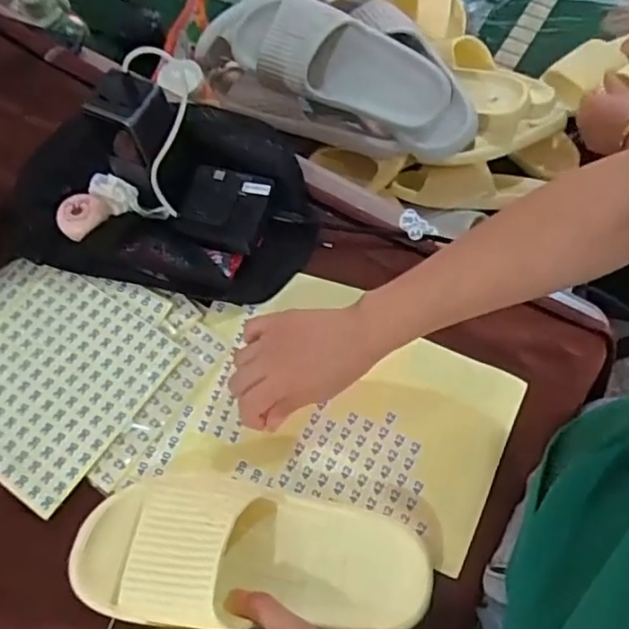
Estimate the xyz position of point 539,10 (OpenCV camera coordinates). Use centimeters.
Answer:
(39.7, -53.6, 109.3)

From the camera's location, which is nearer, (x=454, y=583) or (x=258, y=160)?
(x=454, y=583)

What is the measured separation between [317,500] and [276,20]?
55.8 centimetres

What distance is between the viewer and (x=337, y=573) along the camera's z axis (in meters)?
0.45

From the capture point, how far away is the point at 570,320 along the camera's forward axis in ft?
1.80

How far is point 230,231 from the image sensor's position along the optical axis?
57.1 cm

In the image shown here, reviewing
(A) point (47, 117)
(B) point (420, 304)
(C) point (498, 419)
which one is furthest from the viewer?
(A) point (47, 117)

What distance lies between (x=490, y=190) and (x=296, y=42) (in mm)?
317

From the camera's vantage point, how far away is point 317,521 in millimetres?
457

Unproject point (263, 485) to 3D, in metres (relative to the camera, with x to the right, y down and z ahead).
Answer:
(-0.040, 0.136, 0.493)

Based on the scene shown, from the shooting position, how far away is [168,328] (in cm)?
55.3

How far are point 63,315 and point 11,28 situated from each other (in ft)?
1.27

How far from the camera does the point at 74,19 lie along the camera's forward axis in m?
0.89

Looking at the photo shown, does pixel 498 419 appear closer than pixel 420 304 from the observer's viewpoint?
No

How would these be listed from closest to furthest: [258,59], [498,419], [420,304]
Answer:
[420,304]
[498,419]
[258,59]

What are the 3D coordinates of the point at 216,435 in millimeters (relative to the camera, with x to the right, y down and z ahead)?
(-82, 101, 519)

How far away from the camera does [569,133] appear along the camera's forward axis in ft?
3.10

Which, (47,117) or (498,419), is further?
(47,117)

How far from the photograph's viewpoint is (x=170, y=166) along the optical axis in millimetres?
580

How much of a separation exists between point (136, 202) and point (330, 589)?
0.37m

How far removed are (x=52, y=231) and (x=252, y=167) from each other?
202mm

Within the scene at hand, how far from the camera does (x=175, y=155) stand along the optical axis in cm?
58.6

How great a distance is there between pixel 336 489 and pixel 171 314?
0.695ft
